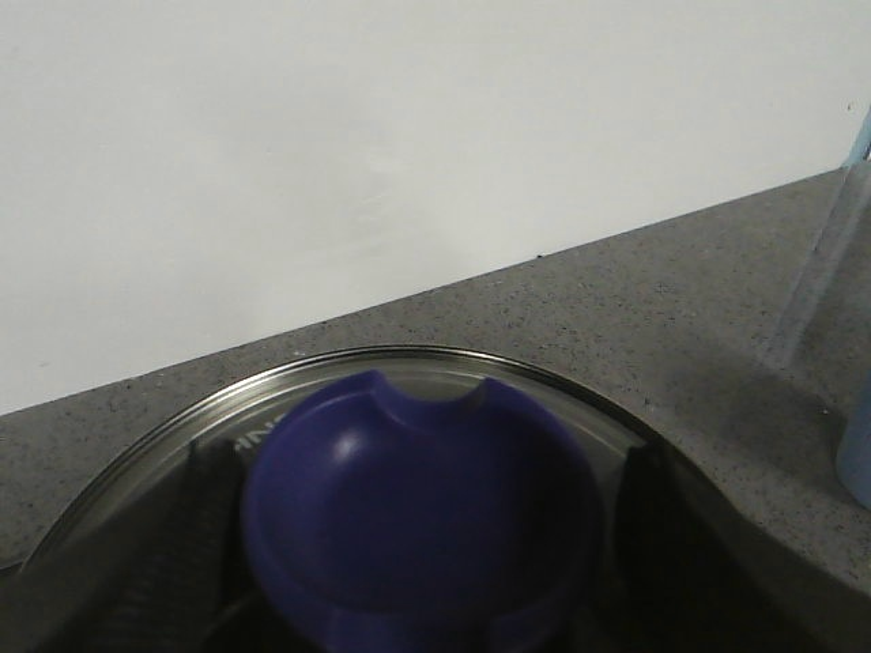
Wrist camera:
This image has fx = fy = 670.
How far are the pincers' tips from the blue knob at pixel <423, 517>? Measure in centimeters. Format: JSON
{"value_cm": 1.1}
